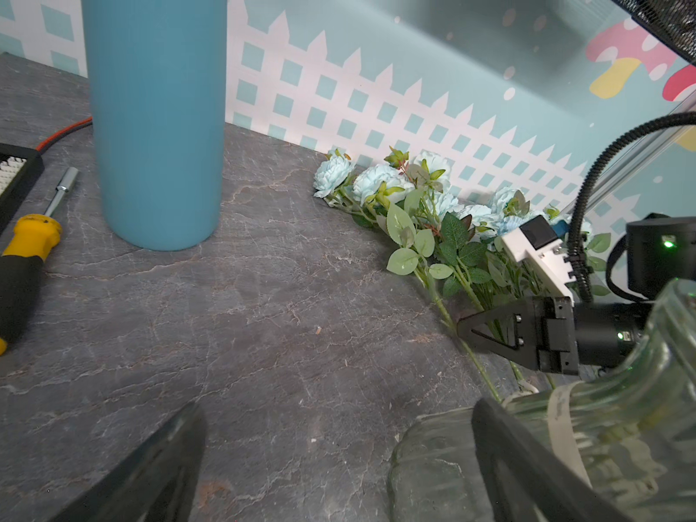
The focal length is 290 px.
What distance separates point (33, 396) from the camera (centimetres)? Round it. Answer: 18 centimetres
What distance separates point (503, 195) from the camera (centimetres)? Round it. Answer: 61 centimetres
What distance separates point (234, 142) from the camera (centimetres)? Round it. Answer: 43 centimetres
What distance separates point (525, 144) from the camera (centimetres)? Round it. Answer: 64 centimetres
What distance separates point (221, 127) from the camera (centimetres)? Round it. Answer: 24 centimetres
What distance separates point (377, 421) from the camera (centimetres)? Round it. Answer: 26 centimetres
